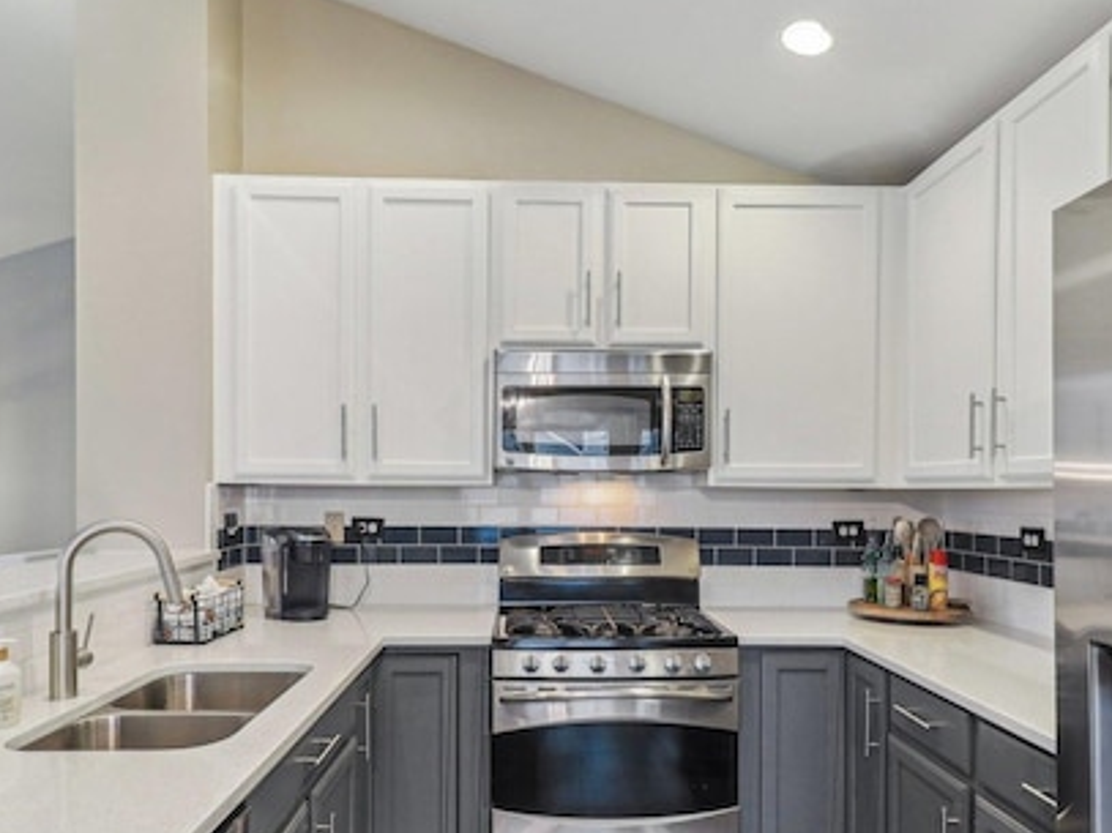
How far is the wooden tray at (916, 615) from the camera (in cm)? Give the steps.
Opposite edges: (848, 611), (972, 614)
Actual span ≈ 41.2 cm
Span in pixels = sqrt((972 - 848)^2 + (614 - 611)^2) = 124 px
Focal length ≈ 930 px
Depth = focal length * actual span / span in pixels = 930 * 41.2 / 124 = 309.0 cm
